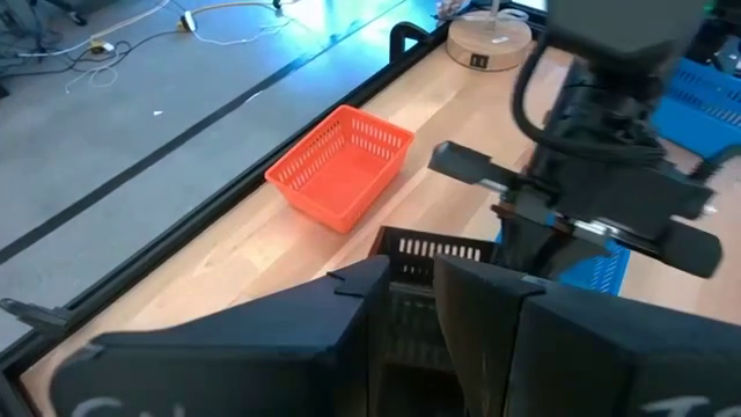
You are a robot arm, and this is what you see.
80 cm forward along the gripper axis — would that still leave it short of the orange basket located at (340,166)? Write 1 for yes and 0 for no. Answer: 0
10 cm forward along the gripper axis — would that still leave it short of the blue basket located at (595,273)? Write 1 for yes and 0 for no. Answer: 1
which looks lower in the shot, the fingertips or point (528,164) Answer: The fingertips
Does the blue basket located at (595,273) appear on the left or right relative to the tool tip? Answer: Right
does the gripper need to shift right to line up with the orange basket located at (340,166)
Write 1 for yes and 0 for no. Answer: 0
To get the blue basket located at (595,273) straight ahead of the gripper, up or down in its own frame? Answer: Down
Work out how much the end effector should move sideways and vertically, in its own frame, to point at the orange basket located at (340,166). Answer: 5.6 cm to the left, 5.9 cm down
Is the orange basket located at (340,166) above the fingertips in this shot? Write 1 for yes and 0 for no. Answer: 1
